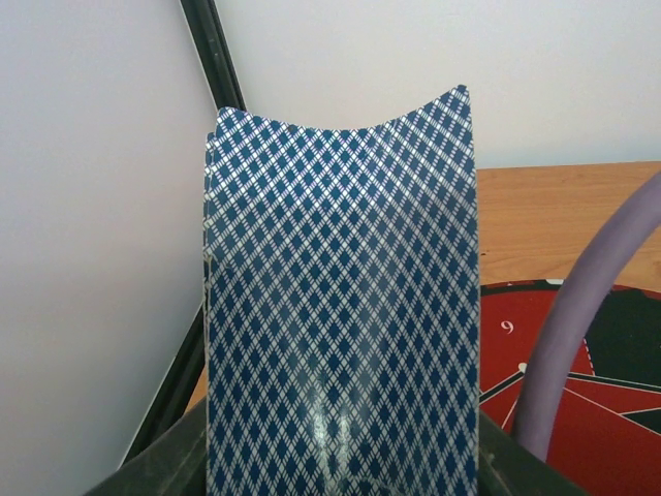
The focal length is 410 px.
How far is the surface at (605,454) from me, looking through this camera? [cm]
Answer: 26.8cm
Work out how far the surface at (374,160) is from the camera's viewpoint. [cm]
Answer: 7.7cm
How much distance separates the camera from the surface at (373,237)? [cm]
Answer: 7.4cm
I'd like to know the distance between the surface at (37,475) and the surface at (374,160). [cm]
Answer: 35.9cm
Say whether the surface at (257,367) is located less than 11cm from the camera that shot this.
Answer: Yes
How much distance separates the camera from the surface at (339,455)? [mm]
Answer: 68mm
